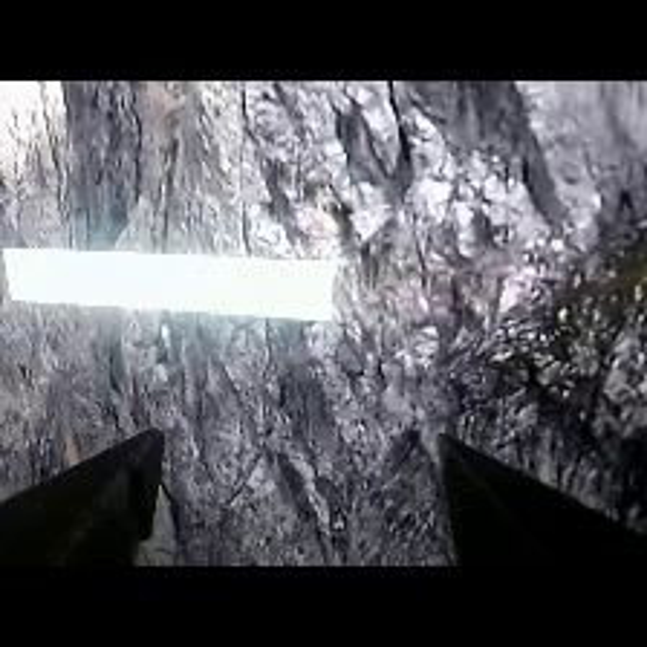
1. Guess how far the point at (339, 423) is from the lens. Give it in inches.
13.8 in.
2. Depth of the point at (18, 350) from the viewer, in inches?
15.3 in.
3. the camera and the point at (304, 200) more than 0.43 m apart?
No.
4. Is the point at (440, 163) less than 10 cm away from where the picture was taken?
No.
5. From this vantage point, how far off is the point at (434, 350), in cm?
32.8 cm.
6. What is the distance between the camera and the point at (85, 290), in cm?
36.7 cm.
